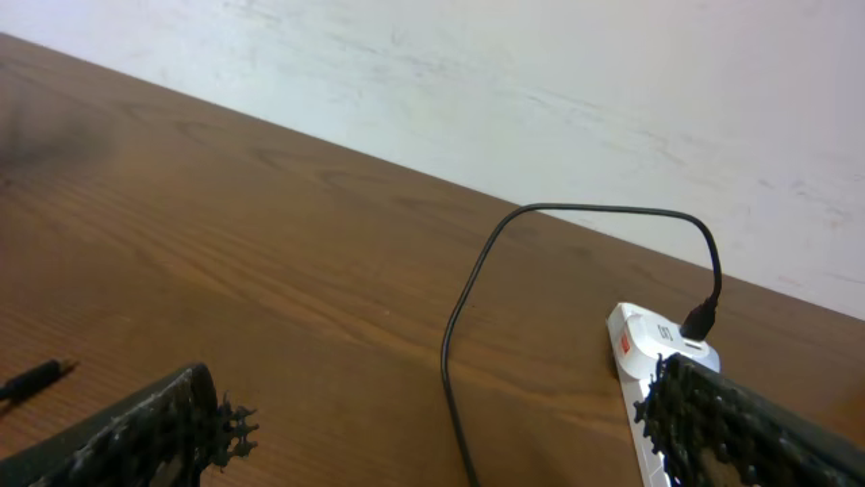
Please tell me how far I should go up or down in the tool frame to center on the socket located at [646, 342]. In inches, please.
down by 5 in

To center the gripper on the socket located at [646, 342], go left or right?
right

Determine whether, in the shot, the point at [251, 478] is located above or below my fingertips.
below

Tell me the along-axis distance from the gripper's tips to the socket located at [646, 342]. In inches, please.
8 in

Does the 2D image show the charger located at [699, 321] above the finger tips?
yes

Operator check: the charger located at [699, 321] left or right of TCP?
right

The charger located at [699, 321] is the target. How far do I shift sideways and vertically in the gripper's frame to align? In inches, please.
right by 8 in, down by 5 in

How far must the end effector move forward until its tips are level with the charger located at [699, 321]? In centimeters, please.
21 cm

